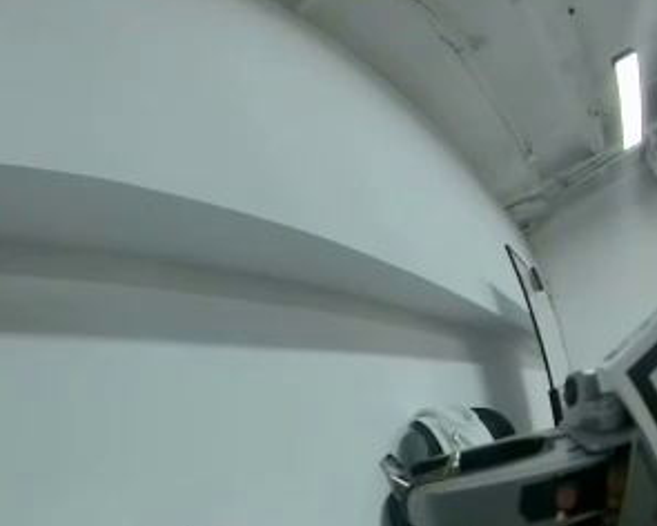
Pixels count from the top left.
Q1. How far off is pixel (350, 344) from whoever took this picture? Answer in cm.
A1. About 84.7 cm from the camera.

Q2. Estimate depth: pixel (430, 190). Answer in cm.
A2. The depth is 149.1 cm.

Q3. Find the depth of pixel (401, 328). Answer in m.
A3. Looks like 1.096 m.

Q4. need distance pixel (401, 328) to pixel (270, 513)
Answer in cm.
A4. Around 73.2 cm.

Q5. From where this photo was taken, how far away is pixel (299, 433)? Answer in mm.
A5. The camera is 593 mm from pixel (299, 433).

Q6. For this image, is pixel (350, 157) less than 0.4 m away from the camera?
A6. No

